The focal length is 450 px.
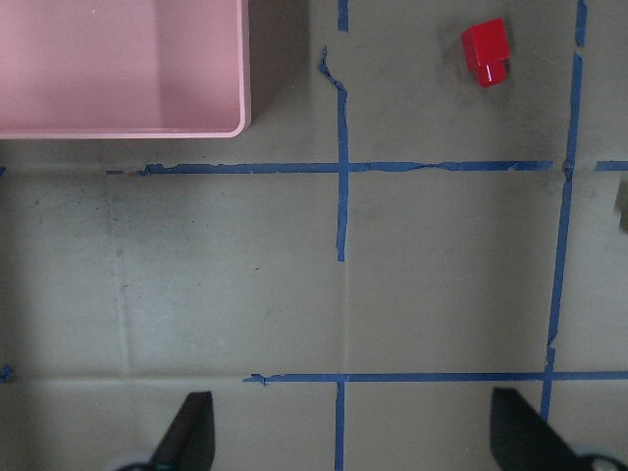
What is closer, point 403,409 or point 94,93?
point 94,93

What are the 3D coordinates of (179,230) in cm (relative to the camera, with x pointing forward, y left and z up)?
(49.1, 15.3, 0.3)

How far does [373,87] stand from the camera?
0.463 m

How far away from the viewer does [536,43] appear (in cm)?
45.5

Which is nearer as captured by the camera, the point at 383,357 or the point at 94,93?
the point at 94,93

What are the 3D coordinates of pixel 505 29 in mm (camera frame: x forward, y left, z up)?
(453, -186, 203)

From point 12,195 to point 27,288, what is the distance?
104 millimetres

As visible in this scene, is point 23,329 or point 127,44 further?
point 23,329

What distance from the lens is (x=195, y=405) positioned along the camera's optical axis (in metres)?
0.133

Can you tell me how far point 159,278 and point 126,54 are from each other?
0.770 feet

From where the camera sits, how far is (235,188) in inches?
19.00

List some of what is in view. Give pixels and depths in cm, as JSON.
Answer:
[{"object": "red block", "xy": [486, 51], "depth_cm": 42.7}]

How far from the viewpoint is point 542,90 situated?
1.522 feet

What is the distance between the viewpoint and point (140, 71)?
1.501 ft

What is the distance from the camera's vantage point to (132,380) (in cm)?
52.4

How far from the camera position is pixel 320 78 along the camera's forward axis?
0.461 meters

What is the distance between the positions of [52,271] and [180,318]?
149mm

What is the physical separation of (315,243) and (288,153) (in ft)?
0.330
